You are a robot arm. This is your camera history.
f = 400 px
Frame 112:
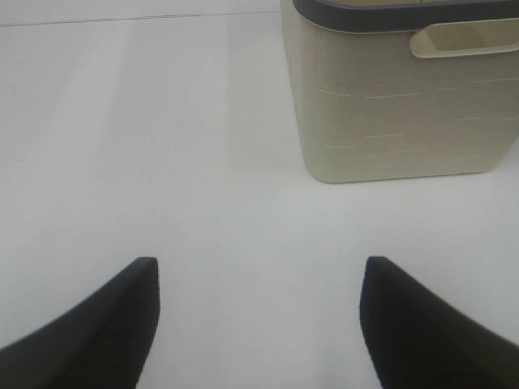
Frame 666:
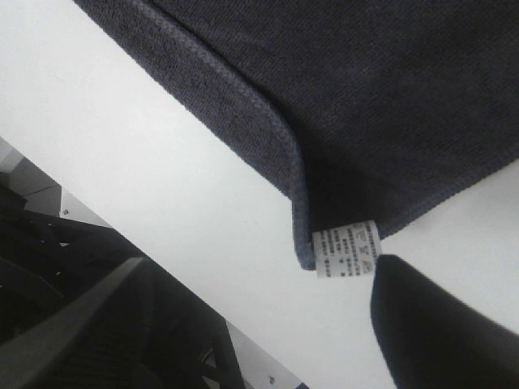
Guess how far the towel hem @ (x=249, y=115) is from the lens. Depth: 6.6 in.
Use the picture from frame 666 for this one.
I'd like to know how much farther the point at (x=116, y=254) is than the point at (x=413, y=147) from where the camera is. Around 11.9 in, I think.
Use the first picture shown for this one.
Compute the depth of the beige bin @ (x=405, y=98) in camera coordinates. It's about 13.8 in away.
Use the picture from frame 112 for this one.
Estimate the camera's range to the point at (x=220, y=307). Somewhere near 14.5 in.
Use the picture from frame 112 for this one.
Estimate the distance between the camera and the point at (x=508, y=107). 14.6 in, roughly.
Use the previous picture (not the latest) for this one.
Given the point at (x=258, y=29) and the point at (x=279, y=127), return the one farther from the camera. It's the point at (x=258, y=29).
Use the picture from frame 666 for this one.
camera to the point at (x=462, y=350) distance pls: I'd say 2.9 in.
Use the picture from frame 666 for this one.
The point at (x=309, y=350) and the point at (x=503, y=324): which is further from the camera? I'd go with the point at (x=309, y=350).
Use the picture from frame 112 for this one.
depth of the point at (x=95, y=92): I'd say 22.8 in.
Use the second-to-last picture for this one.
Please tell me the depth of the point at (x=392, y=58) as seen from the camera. Roughly 12.3 in from the viewpoint.
